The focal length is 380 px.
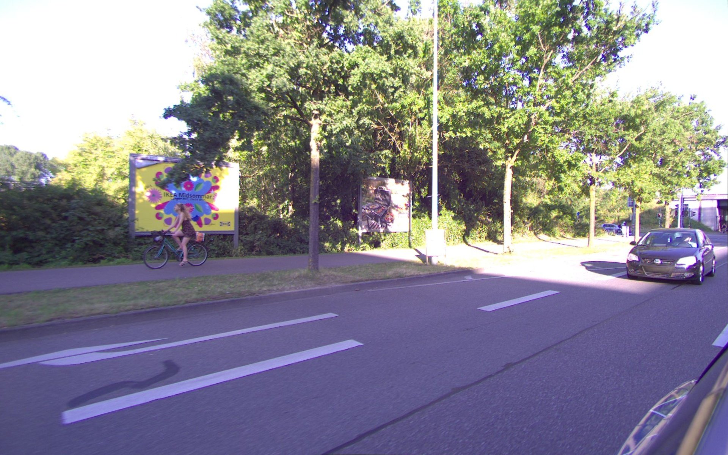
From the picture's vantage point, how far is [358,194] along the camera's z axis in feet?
63.6

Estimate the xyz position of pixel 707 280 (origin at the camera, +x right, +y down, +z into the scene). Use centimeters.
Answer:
(937, 147, 1012)

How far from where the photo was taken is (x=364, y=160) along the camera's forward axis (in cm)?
1691

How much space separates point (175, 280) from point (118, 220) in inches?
282

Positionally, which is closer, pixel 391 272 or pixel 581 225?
pixel 391 272

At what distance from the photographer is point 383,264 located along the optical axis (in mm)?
12384

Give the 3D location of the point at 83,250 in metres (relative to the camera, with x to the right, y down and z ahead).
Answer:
(-8.90, 0.85, 12.16)

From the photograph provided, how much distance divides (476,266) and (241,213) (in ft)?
31.6

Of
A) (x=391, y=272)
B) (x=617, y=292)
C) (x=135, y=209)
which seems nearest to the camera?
(x=617, y=292)

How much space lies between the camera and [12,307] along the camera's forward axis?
6021 mm

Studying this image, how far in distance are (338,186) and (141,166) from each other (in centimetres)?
1087

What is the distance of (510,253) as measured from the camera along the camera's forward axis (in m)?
15.6

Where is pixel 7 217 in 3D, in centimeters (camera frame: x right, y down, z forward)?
(-1081, -17, 1156)

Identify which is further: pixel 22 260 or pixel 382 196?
pixel 382 196

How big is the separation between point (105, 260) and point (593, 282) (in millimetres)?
13716

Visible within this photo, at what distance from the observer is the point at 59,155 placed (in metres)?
19.8

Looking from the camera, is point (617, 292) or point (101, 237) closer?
point (617, 292)

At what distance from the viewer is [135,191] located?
13.5 metres

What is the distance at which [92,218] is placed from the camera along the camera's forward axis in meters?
12.9

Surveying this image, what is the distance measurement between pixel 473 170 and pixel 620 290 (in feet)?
50.8

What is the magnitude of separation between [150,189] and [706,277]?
56.9ft

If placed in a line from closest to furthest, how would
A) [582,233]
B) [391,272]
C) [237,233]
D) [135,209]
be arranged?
[391,272]
[135,209]
[237,233]
[582,233]

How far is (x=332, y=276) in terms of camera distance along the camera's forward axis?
904 cm
